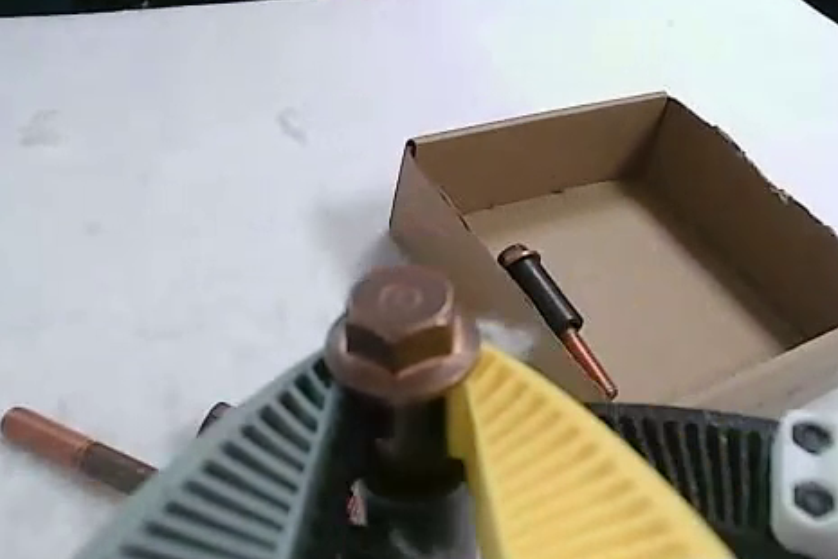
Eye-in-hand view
(1) With the camera as the reference point, is the cardboard box @ x=721, y=300 farther or closer than the copper bolt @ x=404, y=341?
Solution: Farther.
(2) Where is the copper bolt relative to the cardboard box @ x=721, y=300 in the image, left or right?
Solution: Left.
(3) Based on the photo, is the copper bolt narrow enough to grip with fingers that open to 3.5 centimeters?
Solution: Yes.
